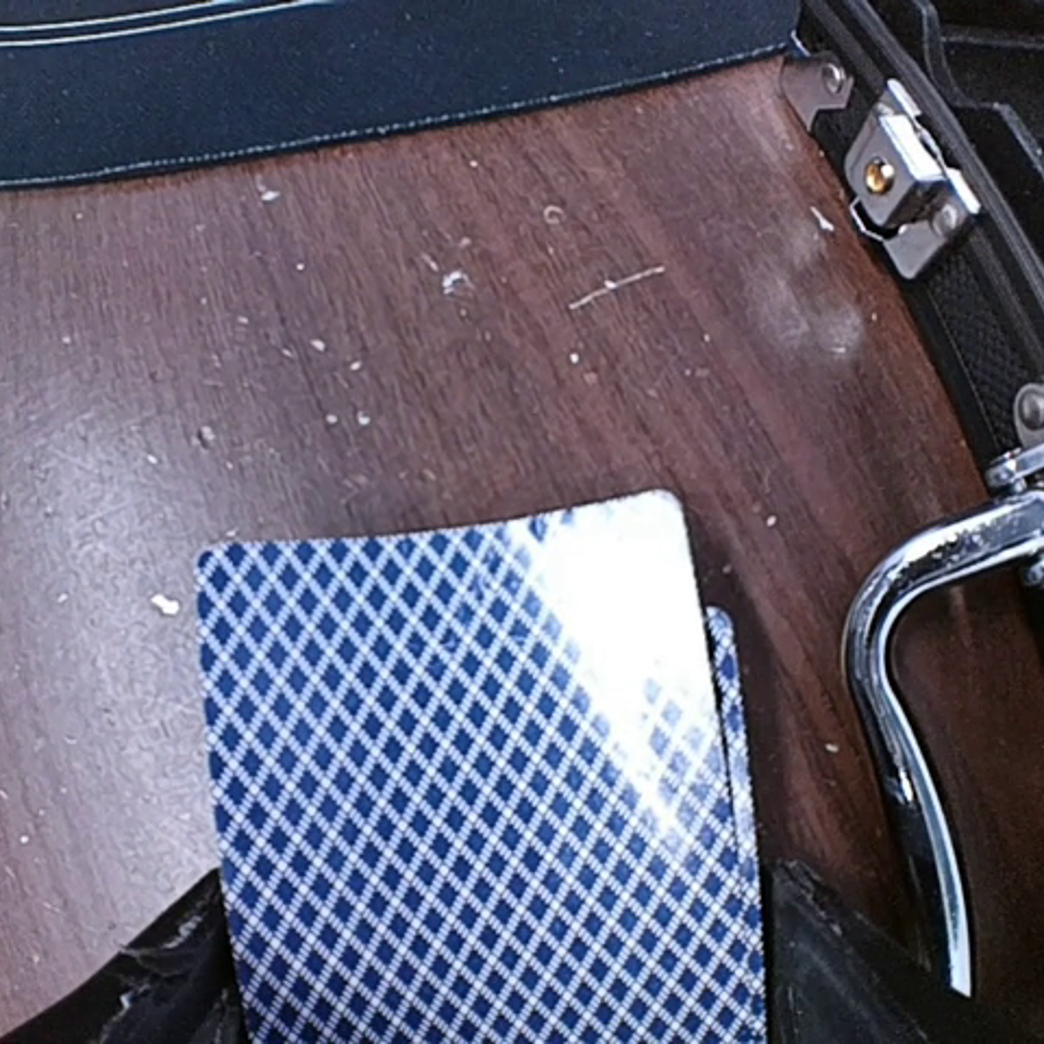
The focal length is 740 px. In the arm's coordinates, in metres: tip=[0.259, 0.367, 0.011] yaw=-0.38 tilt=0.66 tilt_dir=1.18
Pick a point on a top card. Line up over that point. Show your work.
Top card: pixel (464, 738)
Where the gripper would land: (507, 913)
Gap right in the image ≈ -0.004 m
Gap up in the image ≈ 0.026 m
Image right, in the arm's axes = (cos(yaw), sin(yaw)) = (cos(-0.38), sin(-0.38)) = (0.929, -0.371)
Image up, in the arm's axes = (-sin(yaw), cos(yaw)) = (0.371, 0.929)
Move = gap right · image right + gap up · image up = -0.004 · (0.929, -0.371) + 0.026 · (0.371, 0.929) = (0.006, 0.026) m
Target = tip + move = (0.259, 0.367) + (0.006, 0.026) = (0.265, 0.393) m
Length of the move = √(0.006² + 0.026²) = 0.027 m
Lined up already (within 0.02 m)? 0.027 ≥ 0.02, so no
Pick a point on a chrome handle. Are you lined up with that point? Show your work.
Chrome handle: pixel (871, 642)
Where the gripper would land: (507, 913)
Gap right in the image ≈ 0.051 m
Gap up in the image ≈ 0.036 m
Image right, in the arm's axes = (cos(yaw), sin(yaw)) = (cos(-0.38), sin(-0.38)) = (0.929, -0.371)
Image up, in the arm's axes = (-sin(yaw), cos(yaw)) = (0.371, 0.929)
Move = gap right · image right + gap up · image up = 0.051 · (0.929, -0.371) + 0.036 · (0.371, 0.929) = (0.061, 0.015) m
Target = tip + move = (0.259, 0.367) + (0.061, 0.015) = (0.320, 0.382) m
Length of the move = √(0.061² + 0.015²) = 0.063 m
Lined up (within 0.02 m)? 0.063 ≥ 0.02, so no
